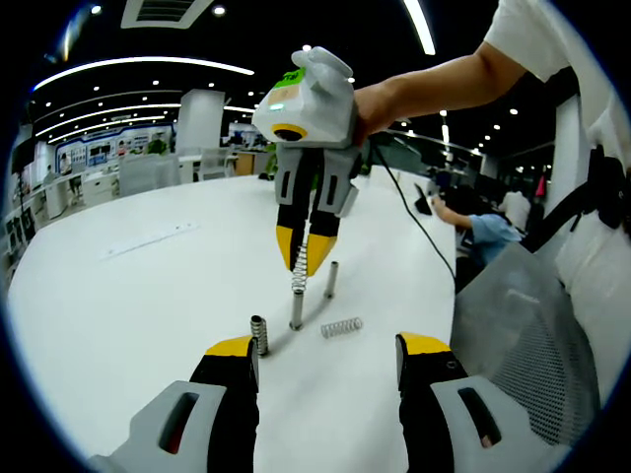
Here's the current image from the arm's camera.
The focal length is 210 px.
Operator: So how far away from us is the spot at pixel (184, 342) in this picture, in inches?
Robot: Looks like 7.3in.
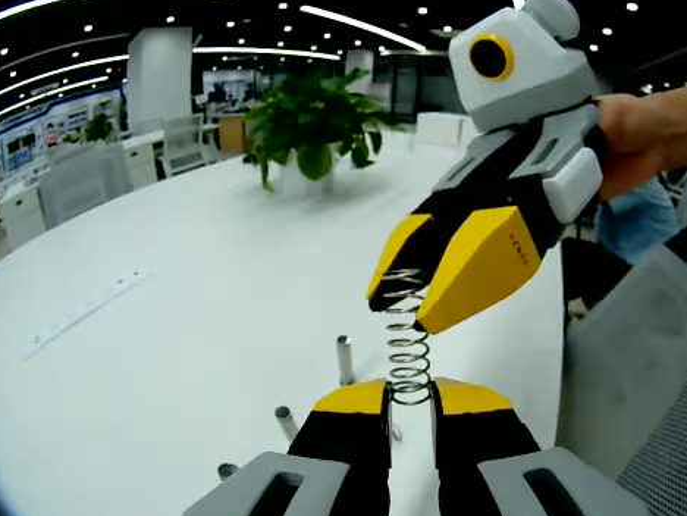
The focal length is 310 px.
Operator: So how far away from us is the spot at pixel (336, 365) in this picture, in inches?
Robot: Looks like 11.9in.
